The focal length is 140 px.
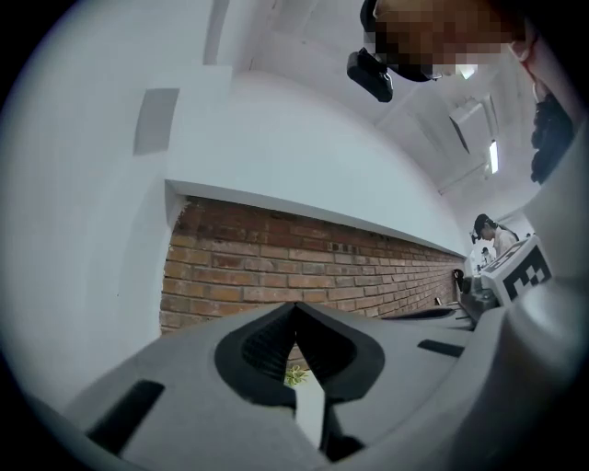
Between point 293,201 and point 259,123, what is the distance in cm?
47.5

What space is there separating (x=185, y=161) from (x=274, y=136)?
0.411 metres

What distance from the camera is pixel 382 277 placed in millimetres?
762

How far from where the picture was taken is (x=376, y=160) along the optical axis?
0.943 m

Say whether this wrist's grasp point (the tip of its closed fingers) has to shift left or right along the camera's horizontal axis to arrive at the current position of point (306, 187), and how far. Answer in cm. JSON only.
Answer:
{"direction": "right", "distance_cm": 4.1}

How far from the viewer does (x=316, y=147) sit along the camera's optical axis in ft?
2.191

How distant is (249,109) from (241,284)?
2.913 ft

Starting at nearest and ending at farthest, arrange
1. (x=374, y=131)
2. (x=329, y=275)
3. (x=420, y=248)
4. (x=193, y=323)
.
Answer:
(x=193, y=323)
(x=329, y=275)
(x=420, y=248)
(x=374, y=131)

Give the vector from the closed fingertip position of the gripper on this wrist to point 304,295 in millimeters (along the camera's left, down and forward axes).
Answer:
(-34, 202, 442)

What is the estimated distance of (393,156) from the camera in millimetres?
1211

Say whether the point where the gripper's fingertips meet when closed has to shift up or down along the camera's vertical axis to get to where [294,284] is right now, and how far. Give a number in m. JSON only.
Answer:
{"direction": "down", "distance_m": 0.153}

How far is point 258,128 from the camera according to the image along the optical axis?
0.560m

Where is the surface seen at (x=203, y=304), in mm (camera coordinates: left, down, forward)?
(314, 242, 404)

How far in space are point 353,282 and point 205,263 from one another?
2.247ft

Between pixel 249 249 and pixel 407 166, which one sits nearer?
pixel 249 249

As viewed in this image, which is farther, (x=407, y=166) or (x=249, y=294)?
(x=407, y=166)

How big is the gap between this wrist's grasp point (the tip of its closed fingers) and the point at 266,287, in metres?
0.440

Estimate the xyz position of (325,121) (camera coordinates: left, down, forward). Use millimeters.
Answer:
(-232, -841, 848)

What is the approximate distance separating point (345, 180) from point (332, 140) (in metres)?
0.346

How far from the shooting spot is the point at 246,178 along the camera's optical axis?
45.6 centimetres

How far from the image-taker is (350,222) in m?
0.658

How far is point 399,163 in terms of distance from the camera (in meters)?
1.234

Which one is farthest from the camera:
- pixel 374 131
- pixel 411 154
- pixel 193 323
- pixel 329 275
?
pixel 411 154

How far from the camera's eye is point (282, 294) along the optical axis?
1.709ft

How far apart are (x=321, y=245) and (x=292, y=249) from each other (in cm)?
15.9

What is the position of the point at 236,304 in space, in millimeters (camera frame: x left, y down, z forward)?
(205, 252, 447)

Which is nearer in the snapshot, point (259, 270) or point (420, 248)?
point (259, 270)
